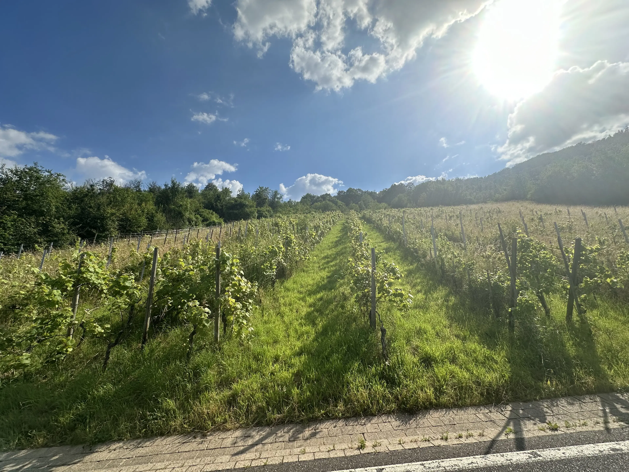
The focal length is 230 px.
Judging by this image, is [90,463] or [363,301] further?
[363,301]

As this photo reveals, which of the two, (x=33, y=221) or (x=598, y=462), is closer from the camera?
(x=598, y=462)

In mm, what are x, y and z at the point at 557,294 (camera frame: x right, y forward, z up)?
(6376, 5957, -1531)

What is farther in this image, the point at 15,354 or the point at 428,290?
the point at 428,290

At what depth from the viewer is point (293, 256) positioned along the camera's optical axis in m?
9.80

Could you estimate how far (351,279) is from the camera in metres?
7.52

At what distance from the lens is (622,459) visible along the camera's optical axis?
2.19 m

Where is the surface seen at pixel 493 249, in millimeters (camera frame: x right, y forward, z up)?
(7946, 10070, -601)

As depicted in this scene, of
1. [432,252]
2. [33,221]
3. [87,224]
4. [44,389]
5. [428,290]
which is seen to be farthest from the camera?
[87,224]

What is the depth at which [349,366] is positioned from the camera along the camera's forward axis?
366 centimetres

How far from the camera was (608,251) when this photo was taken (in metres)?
7.59

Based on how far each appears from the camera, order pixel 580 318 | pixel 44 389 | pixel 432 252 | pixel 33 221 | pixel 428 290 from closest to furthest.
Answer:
pixel 44 389 → pixel 580 318 → pixel 428 290 → pixel 432 252 → pixel 33 221

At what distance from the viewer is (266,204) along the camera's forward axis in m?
68.8

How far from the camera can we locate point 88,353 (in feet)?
13.2

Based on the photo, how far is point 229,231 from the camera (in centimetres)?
2023

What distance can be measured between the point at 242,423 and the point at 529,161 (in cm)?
8802

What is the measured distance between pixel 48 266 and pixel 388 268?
41.3 ft

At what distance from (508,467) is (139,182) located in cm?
7149

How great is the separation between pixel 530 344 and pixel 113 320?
27.6 ft

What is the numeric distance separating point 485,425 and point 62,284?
638cm

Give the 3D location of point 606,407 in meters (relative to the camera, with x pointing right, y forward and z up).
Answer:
(3.67, 2.85, -2.16)

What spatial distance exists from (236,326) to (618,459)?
4.81 m

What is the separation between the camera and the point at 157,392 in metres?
3.20
